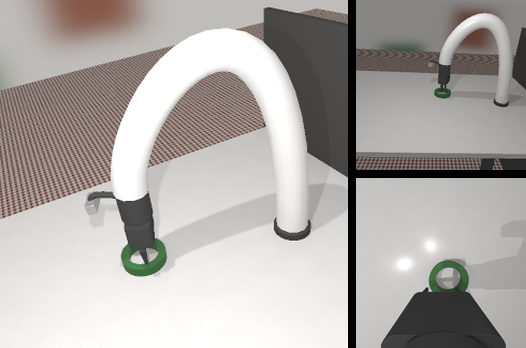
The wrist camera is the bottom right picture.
Input: how far away is pixel x=416, y=231 from the camera in this shot
a) 28.3cm
b) 18.4cm
Output: b
Input: Camera-to-pixel x=409, y=224 range?
a) 36.2cm
b) 25.6cm
c) 18.1cm
Output: c
Input: Hey, which is nearer the camera, pixel x=393, y=299 or pixel x=492, y=199?
a) pixel x=492, y=199
b) pixel x=393, y=299
Output: a
